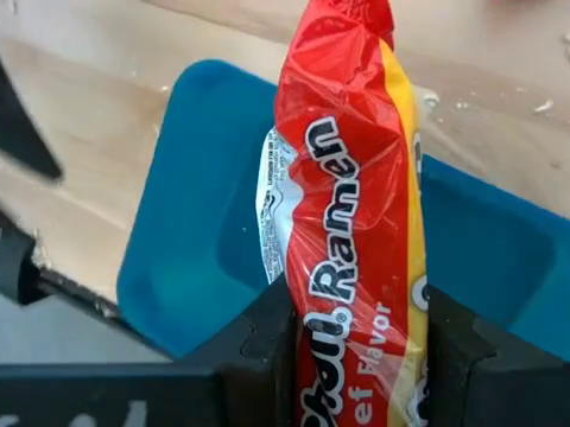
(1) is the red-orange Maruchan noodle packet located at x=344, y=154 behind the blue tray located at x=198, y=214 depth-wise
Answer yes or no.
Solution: No
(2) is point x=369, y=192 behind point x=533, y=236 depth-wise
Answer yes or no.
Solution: No
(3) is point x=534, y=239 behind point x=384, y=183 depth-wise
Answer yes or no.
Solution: Yes
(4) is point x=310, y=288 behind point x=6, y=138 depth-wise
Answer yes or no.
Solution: No
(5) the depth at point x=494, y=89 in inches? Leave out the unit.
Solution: 6.6
